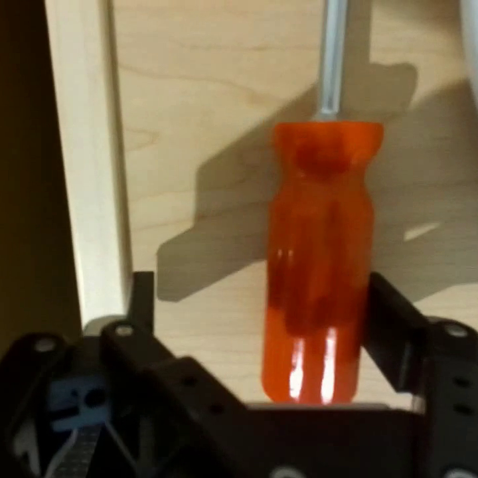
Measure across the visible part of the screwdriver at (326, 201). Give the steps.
Physical size ≈ 2.7 cm
Endpoints: (273, 199), (371, 204)
Size in the image = sqrt((371 - 273)^2 + (204 - 199)^2) = 98 px
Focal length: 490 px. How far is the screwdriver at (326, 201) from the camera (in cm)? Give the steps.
Distance = focal length * physical size / size in the image = 490 * 2.7 / 98 = 13.5 cm
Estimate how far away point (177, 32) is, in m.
0.142
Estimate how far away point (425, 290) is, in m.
0.160
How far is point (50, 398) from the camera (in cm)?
10.4
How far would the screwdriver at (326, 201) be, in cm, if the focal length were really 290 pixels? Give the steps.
Distance = focal length * physical size / size in the image = 290 * 2.7 / 98 = 8.0 cm
